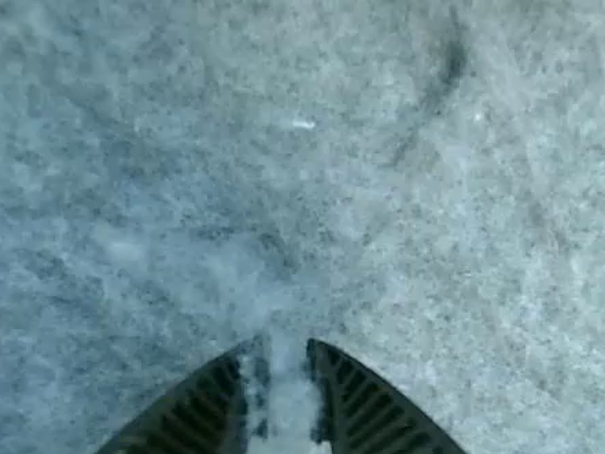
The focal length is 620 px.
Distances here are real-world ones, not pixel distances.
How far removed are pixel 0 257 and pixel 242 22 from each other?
0.070 m

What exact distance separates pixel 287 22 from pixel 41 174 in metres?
0.061

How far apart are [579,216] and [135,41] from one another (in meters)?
0.106

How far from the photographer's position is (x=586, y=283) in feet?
0.460

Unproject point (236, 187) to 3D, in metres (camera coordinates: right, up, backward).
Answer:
(-0.014, 0.008, -0.133)

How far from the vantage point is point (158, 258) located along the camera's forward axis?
0.129 metres

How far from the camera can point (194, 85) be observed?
13.4cm

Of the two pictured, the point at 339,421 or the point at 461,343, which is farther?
the point at 461,343

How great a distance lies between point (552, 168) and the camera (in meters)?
0.142

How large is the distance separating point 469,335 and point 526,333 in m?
0.013

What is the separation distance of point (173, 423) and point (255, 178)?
55 millimetres

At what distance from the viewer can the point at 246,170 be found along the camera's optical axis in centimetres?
13.3

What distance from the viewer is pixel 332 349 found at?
0.421 ft

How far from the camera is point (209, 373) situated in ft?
0.366

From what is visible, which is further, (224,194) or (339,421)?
(224,194)

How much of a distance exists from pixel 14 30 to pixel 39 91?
1.3 centimetres

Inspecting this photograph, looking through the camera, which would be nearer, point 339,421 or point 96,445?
point 339,421

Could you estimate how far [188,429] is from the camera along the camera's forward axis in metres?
0.098

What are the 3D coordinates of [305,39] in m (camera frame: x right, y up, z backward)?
(0.001, 0.042, -0.138)

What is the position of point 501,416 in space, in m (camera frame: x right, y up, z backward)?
(0.044, -0.042, -0.135)

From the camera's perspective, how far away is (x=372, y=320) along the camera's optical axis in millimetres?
134
